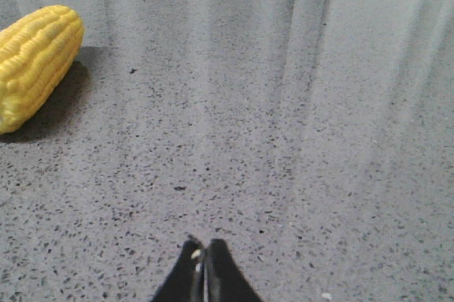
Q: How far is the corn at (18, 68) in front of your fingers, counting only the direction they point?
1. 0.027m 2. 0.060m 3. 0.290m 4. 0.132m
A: 4.
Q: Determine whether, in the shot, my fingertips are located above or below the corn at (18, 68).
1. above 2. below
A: 2.
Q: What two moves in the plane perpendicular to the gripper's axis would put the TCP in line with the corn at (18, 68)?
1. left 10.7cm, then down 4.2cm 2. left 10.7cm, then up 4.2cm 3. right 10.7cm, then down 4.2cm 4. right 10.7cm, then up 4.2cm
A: 2.
